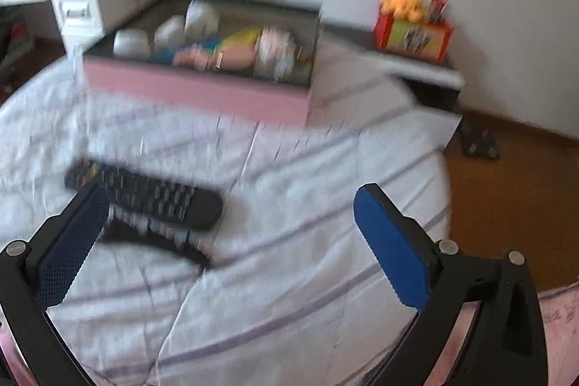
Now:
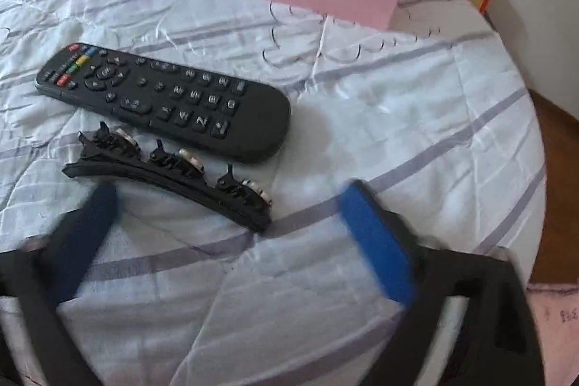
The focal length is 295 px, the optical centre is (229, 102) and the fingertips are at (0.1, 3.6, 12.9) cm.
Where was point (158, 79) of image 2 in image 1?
[145, 187]
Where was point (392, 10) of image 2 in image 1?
[306, 116]
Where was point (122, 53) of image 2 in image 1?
[120, 169]
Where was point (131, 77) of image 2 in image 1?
[128, 186]
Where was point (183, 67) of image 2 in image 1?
[159, 180]
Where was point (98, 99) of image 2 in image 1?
[110, 197]
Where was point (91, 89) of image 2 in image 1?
[104, 192]
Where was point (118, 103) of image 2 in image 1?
[122, 202]
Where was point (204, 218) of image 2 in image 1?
[174, 263]
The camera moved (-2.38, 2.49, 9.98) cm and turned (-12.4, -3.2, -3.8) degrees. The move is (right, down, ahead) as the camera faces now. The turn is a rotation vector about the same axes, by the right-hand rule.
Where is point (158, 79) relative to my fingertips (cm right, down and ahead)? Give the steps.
Match in image 1: (145, 187)
Lens distortion: too large to triangulate
Estimated depth ≈ 14.4 cm
Right of the camera = (x - centre x) × depth / focal length = (158 - 229) × 14.4 / 295 = -3.5 cm
Down from the camera = (y - centre y) × depth / focal length = (79 - 102) × 14.4 / 295 = -1.1 cm
From the fingertips = (right, down, depth) - fingertips = (-3.5, -1.1, 14.4) - (0.1, 3.6, 12.9) = (-3.6, -4.7, 1.5) cm
Would the fingertips close on that exact spot? no
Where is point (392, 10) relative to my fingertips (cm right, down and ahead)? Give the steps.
Match in image 1: (306, 116)
Lens distortion: too large to triangulate
Estimated depth ≈ 17.8 cm
Right of the camera ≈ 11.5 cm
Down from the camera ≈ -6.5 cm
From the fingertips = (right, down, depth) - fingertips = (11.5, -6.5, 17.8) - (0.1, 3.6, 12.9) = (11.4, -10.1, 4.9) cm
Would the fingertips close on that exact spot? no
